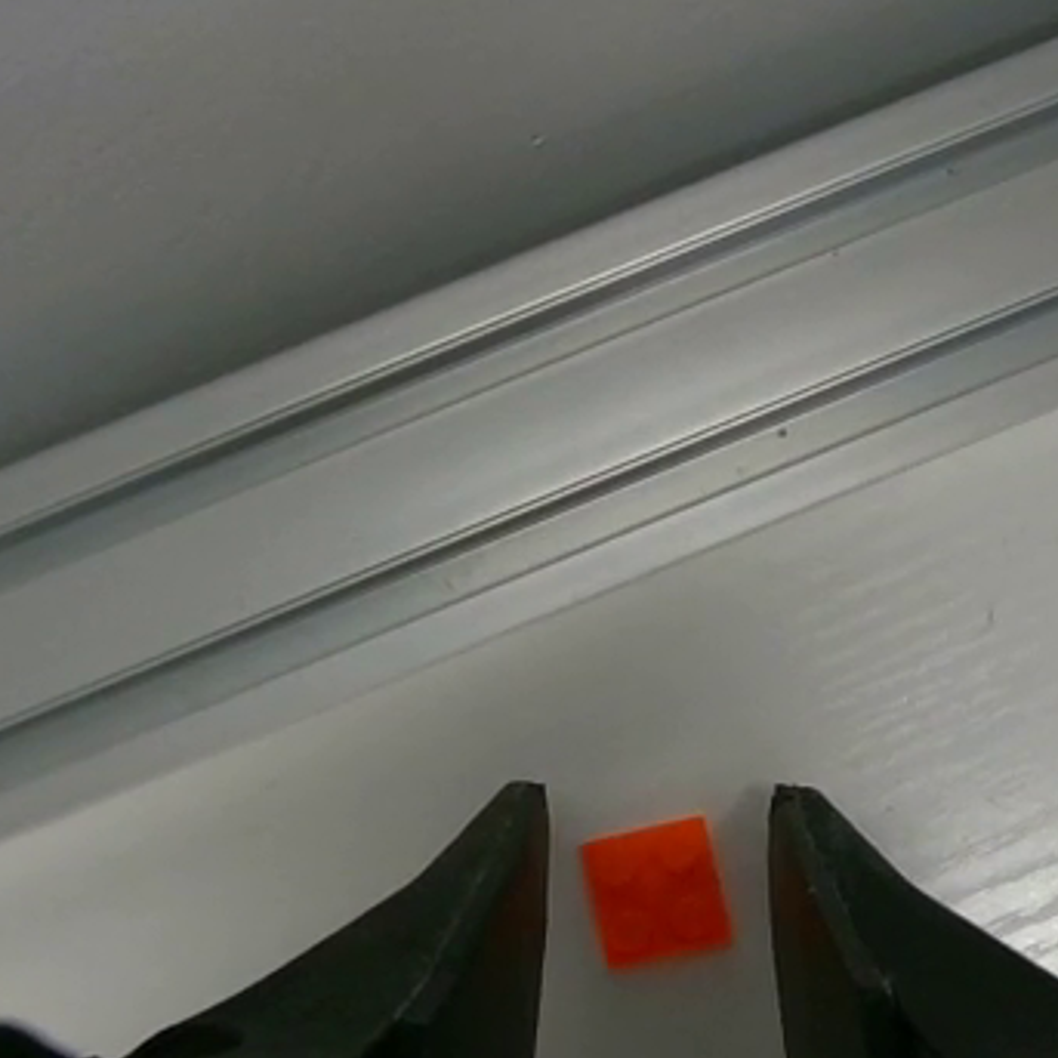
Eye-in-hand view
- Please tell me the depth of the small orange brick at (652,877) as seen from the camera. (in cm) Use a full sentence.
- In this image, the depth of the small orange brick at (652,877) is roughly 15.1 cm.
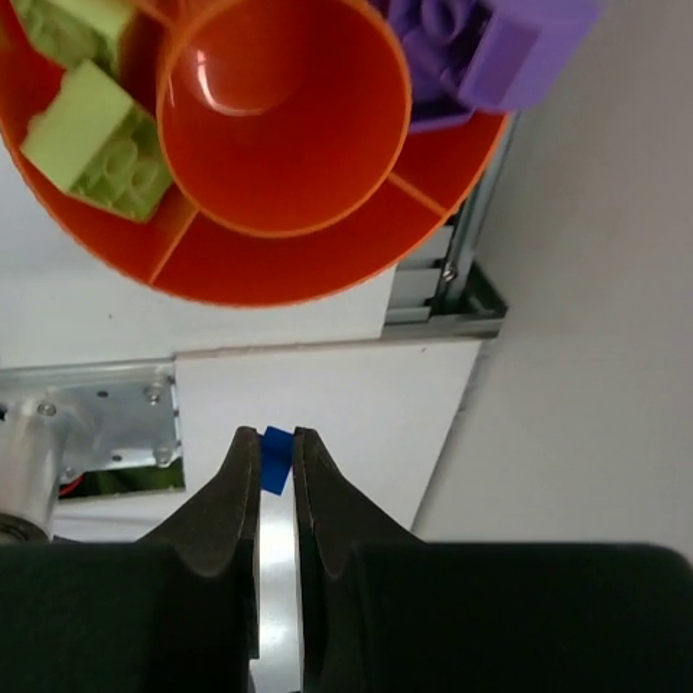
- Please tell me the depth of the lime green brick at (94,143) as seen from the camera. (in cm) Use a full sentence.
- In this image, the depth of the lime green brick at (94,143) is roughly 15.2 cm.
